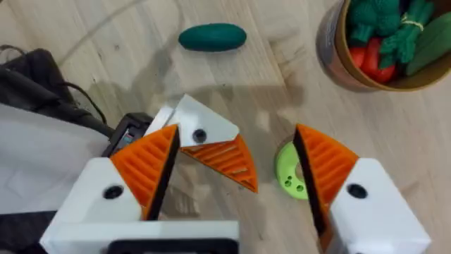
- the bucket vs the black holder, which is further away
= bucket
- How about the dark green vegetable, does it exceed 4.7 centimetres across?
= No.
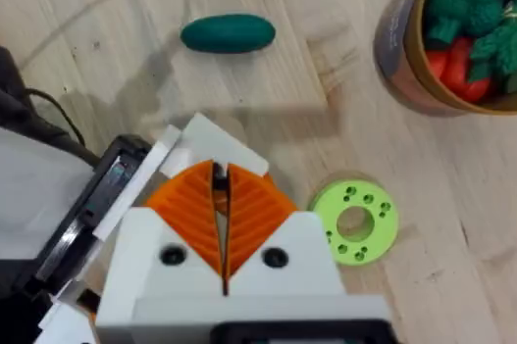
- How about the green vegetable, does it exceed 5 centimetres across?
= No.
